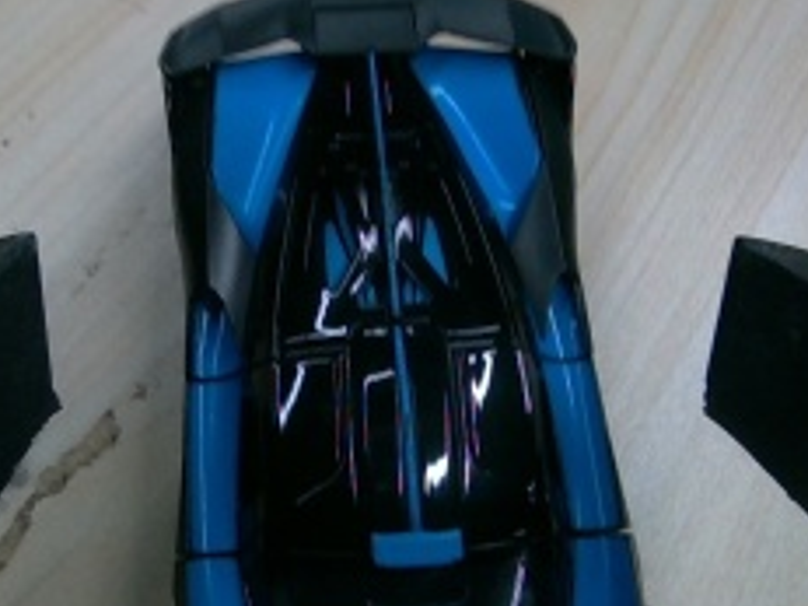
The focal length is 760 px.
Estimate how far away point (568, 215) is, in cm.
11.3
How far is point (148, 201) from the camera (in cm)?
15.1
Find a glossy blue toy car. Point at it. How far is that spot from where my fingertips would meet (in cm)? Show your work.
Where the fingertips would meet: pixel (376, 267), depth: about 11.4 cm
Glossy blue toy car: pixel (407, 506), depth: about 10.1 cm
Ahead = object depth - fingertip depth = 10.1 - 11.4 = -1.3 cm
Right of the fingertips: about 0.3 cm
Down from the fingertips: about 3.1 cm
Straight-line distance = sqrt(ahead^2 + right^2 + down^2) = sqrt((-1.3)^2 + 0.3^2 + 3.1^2) = 3.4 cm
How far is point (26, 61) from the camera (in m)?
0.162
